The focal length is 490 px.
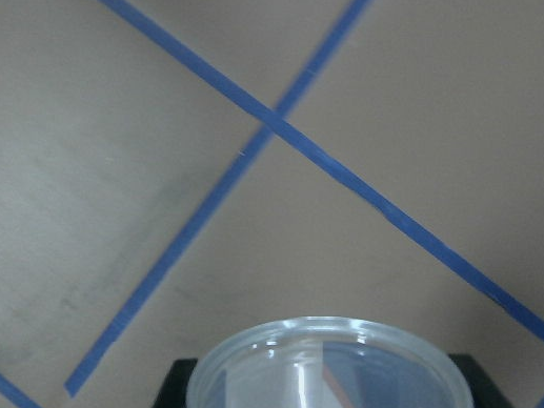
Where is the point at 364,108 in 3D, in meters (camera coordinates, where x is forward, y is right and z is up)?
(0.300, 0.057, 0.059)

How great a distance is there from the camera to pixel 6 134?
31.2cm

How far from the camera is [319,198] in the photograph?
30.3cm

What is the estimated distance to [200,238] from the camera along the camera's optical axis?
30.7 centimetres

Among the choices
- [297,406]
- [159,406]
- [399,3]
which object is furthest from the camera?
[399,3]

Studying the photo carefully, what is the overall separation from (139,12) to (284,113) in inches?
4.37

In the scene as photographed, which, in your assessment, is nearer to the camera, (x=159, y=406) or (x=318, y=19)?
(x=159, y=406)

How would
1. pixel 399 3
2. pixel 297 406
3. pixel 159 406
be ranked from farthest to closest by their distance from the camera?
pixel 399 3, pixel 297 406, pixel 159 406

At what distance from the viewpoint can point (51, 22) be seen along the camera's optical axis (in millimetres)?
310

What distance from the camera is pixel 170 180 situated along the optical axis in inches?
12.10

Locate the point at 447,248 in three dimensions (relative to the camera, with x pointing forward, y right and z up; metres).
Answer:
(0.299, 0.108, -0.028)

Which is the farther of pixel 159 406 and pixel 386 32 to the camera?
pixel 386 32

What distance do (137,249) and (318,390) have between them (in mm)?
141

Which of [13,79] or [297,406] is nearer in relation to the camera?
[297,406]

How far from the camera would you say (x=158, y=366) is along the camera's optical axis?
30.9 centimetres

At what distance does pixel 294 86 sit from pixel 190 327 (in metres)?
0.164

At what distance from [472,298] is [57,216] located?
0.264 m

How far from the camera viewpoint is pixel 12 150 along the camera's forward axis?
31.2 centimetres

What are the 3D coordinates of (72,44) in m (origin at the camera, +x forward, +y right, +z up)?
(0.309, -0.126, 0.100)

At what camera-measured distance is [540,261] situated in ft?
0.971

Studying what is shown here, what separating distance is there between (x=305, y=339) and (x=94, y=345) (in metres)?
0.142

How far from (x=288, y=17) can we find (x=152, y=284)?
0.614 feet

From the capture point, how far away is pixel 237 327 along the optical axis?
30.7cm
